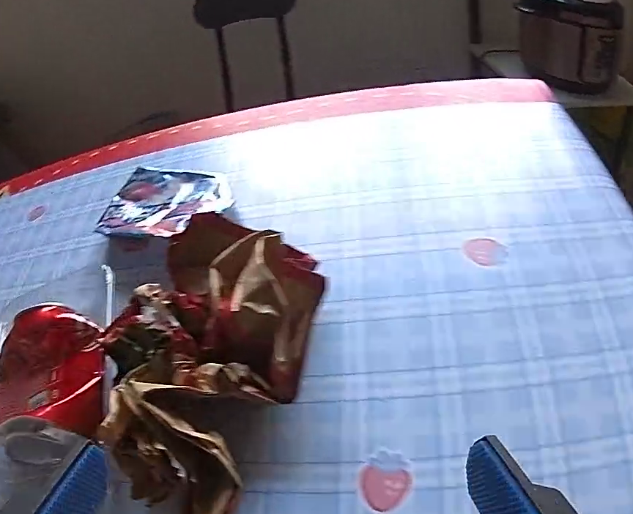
Depth of the spot at pixel (450,171) minus depth of the spot at pixel (31,386) (centimeters)? A rough figure will do. Return JSON.
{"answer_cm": 10}
Depth of the spot at pixel (22,118) minus depth of the spot at pixel (473,403) (centimeters)? A rough figure will do. Return JSON.
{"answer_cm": 91}
Depth of the spot at pixel (77,241) minus depth of the spot at pixel (341,457) (centimeters)? A rough figure will do. Return JSON.
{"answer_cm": 17}
how about the spot at pixel (566,203), is it farther than 10 centimeters from the camera
Return JSON.
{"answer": true}
In the actual world, the spot at pixel (341,457) is how far from the spot at pixel (31,386) (centimeters)? A rough figure will do. Return JSON.
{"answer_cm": 20}
